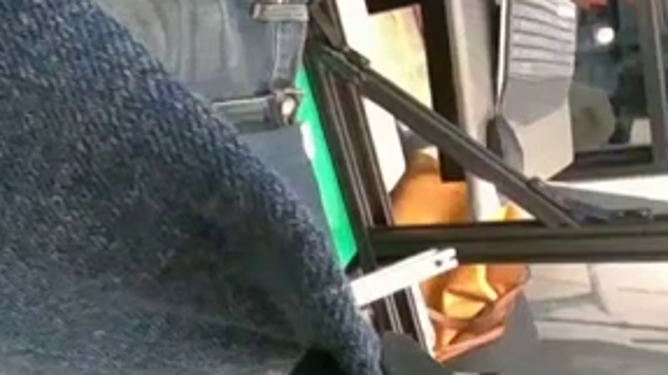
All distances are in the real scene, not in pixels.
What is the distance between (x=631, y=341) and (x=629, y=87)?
2181mm

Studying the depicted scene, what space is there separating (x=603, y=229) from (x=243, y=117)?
0.342m

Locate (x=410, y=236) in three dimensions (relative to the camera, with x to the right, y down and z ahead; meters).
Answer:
(0.079, 0.053, 0.804)

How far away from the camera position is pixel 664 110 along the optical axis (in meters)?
3.434

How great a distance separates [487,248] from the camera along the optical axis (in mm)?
763

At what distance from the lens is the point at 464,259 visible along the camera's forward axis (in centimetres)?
78.0

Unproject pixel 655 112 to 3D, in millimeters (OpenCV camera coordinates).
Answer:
(1392, -318, 3443)

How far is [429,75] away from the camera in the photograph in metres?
1.043

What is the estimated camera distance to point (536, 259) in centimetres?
74.3

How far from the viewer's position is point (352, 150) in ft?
2.667

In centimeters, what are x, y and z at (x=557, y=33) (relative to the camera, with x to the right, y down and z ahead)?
(35.6, -24.5, 126.8)

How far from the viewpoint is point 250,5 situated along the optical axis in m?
0.625

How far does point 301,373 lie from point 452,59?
3.134 feet

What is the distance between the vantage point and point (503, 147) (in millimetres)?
1047

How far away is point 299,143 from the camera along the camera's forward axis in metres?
0.654

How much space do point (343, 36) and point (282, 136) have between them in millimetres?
220
